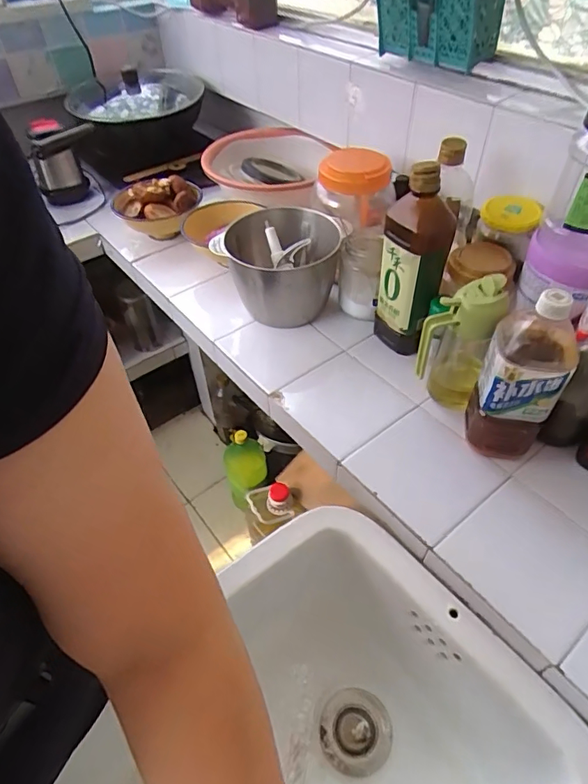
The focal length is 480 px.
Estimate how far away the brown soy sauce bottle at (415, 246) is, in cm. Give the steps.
Opposite edges: (430, 160), (404, 356)
Actual size ≈ 27.7 cm
Apparent size = √((430 − 404)² + (356 − 160)²) = 198 px
Distance from the camera = focal length × actual size / apparent size = 480 × 27.7 / 198 = 67.2 cm
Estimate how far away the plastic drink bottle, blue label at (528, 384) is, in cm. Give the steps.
Opposite edges: (557, 288), (496, 458)
Actual size ≈ 20.6 cm
Apparent size = √((557 − 496)² + (458 − 288)²) = 181 px
Distance from the camera = focal length × actual size / apparent size = 480 × 20.6 / 181 = 54.6 cm
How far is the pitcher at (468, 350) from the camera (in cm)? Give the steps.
Opposite edges: (500, 274), (441, 405)
Actual size ≈ 18.8 cm
Apparent size = √((500 − 441)² + (405 − 274)²) = 144 px
Distance from the camera = focal length × actual size / apparent size = 480 × 18.8 / 144 = 62.7 cm
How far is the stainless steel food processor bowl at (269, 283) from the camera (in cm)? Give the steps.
Opposite edges: (219, 246), (341, 246)
Actual size ≈ 20.3 cm
Apparent size = 341 − 219 = 122 px
Distance from the camera = focal length × actual size / apparent size = 480 × 20.3 / 122 = 79.9 cm
